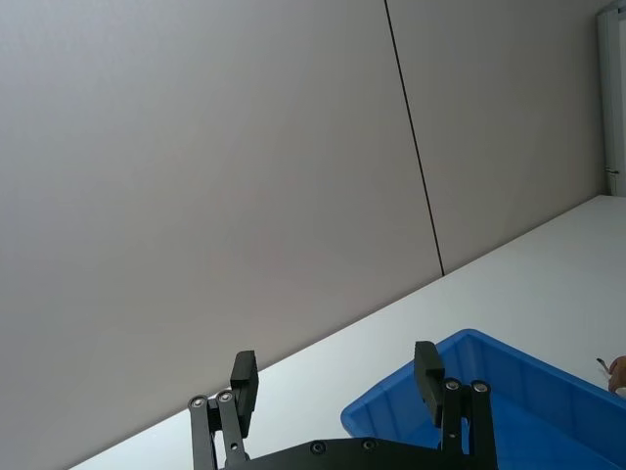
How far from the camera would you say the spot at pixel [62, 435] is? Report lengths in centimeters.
about 47.4 centimeters
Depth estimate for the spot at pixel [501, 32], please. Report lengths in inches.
about 25.0 inches
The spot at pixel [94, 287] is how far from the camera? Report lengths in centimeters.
about 46.4 centimeters
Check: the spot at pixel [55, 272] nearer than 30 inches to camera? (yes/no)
yes
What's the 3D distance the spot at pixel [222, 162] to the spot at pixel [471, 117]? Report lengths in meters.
about 0.422 meters
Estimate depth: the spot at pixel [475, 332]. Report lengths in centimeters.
about 40.7 centimeters
